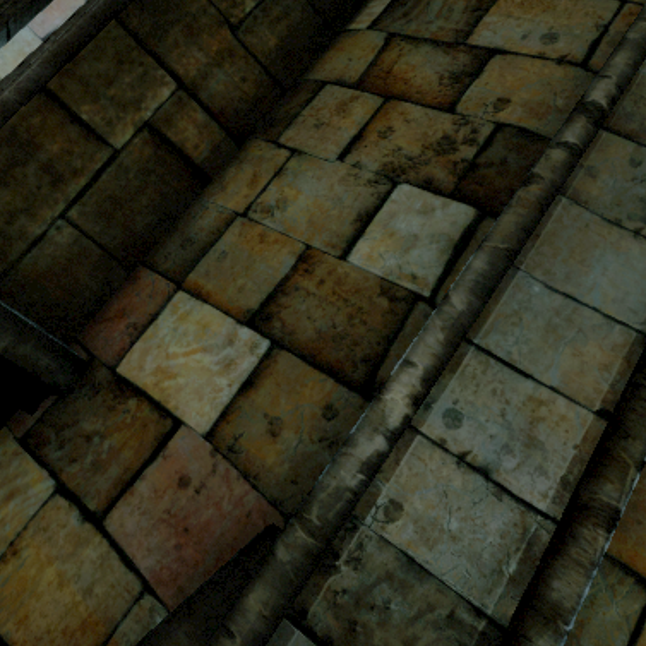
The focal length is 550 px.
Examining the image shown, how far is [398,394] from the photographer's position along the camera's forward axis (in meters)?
1.60

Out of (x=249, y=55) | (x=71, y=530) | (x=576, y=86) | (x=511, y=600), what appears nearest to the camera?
(x=511, y=600)

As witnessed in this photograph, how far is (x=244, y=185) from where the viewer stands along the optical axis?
261 centimetres

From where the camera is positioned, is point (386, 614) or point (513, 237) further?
point (513, 237)

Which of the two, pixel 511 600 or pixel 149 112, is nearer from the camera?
pixel 511 600

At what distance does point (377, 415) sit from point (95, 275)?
161cm

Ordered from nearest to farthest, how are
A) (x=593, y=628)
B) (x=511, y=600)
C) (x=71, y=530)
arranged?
(x=511, y=600)
(x=593, y=628)
(x=71, y=530)

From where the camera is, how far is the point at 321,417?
197 centimetres

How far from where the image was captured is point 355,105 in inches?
103

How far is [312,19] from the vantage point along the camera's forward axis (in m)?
2.87

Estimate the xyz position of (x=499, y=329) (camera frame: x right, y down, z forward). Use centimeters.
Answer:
(53, 1, 166)

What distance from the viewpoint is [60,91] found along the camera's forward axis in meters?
2.35

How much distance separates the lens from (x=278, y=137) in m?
2.69

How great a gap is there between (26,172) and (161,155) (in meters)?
0.59

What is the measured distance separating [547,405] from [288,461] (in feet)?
2.86

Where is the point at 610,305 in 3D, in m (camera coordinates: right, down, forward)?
(0.86, -0.06, 1.64)

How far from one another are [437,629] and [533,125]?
1885 mm

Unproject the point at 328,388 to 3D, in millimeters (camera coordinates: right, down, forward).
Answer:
(19, 227, 2011)

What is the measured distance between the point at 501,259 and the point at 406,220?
612 mm

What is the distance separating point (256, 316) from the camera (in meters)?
2.25

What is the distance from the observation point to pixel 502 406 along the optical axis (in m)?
1.58

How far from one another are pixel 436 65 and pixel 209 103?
1134 mm

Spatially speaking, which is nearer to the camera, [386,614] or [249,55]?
[386,614]
